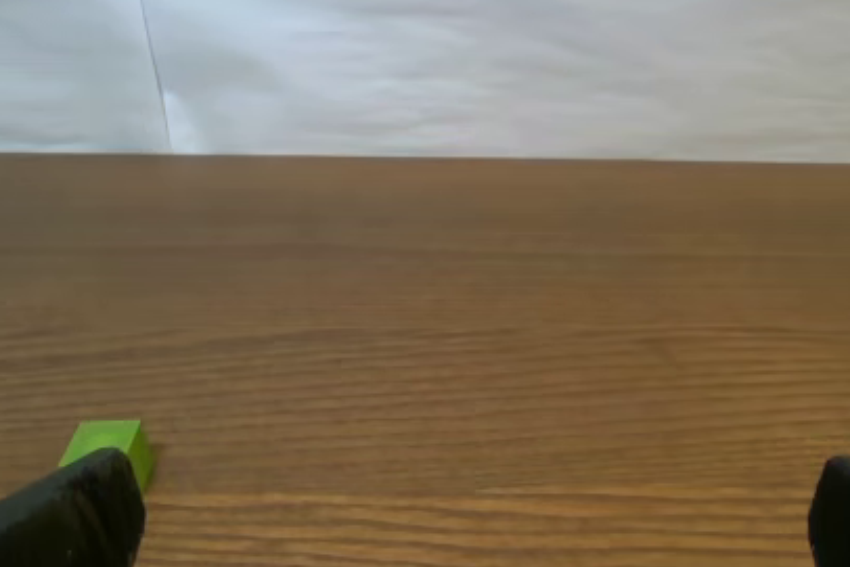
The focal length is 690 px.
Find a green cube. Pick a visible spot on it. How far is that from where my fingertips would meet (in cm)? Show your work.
Where the fingertips would meet: at (474, 492), depth ≈ 9.9 cm
Green cube: at (105, 429), depth ≈ 30.7 cm
Ahead = object depth - fingertip depth = 30.7 - 9.9 = 20.8 cm
Right of the fingertips ≈ -16.5 cm
Down from the fingertips ≈ 3.6 cm
Total distance = sqrt(ahead^2 + right^2 + down^2) = sqrt(20.8^2 + (-16.5)^2 + 3.6^2) = 26.8 cm
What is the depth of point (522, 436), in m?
0.347
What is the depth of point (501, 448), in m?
0.340
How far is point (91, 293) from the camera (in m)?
0.439
